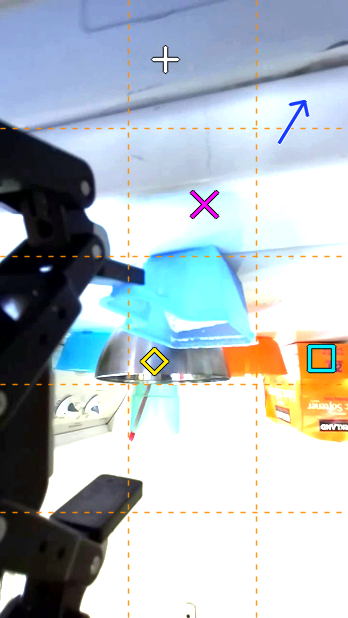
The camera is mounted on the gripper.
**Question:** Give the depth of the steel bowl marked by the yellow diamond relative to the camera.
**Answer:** 266 millimeters.

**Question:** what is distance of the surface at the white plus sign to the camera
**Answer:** 144 millimeters.

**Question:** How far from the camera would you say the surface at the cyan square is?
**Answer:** 506 millimeters.

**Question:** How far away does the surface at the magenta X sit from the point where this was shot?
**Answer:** 151 millimeters.

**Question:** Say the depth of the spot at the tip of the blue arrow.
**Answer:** 126 millimeters.

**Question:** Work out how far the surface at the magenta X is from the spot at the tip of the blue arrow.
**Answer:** 51 millimeters.

